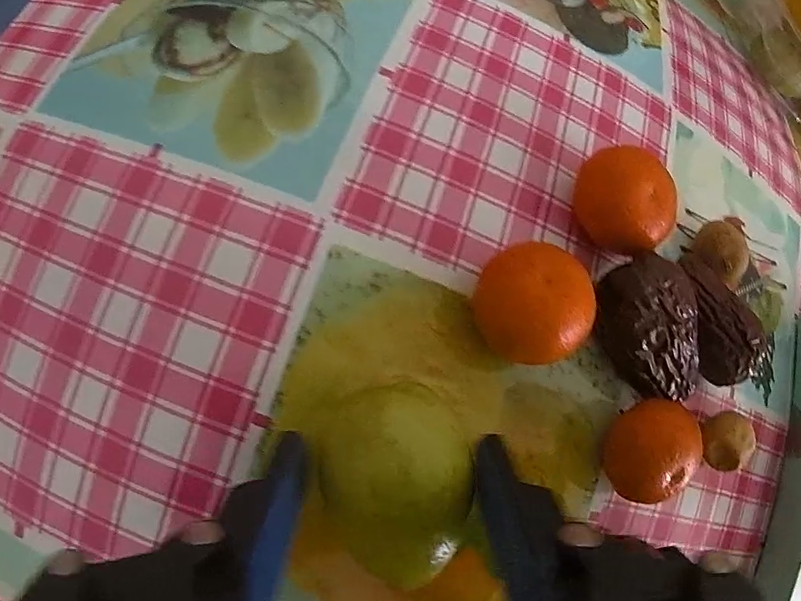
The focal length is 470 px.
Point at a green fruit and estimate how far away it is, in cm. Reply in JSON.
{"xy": [392, 449], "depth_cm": 10.1}
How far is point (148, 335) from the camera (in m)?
0.124
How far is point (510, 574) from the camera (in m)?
0.081
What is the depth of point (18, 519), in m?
0.105
